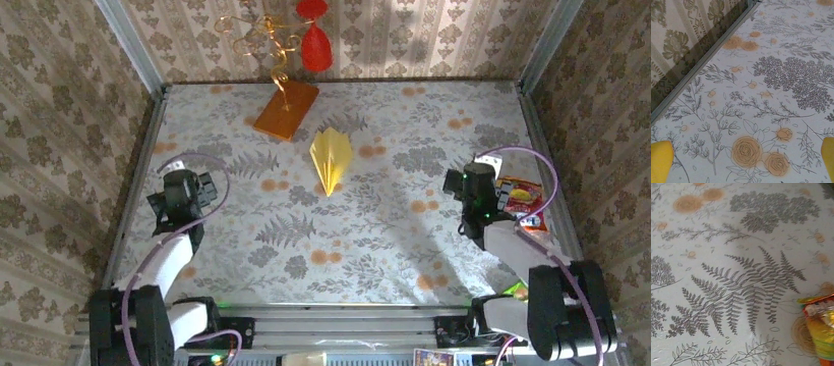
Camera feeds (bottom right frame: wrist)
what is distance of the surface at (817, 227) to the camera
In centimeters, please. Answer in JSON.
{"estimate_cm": 27.6}
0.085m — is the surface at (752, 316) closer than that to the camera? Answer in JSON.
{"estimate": false}
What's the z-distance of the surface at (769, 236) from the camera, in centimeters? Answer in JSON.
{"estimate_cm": 26.3}
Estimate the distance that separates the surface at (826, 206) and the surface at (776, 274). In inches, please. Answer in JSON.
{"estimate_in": 6.0}
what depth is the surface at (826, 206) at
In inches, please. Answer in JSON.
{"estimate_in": 11.8}
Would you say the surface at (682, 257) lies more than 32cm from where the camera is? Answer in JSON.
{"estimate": false}
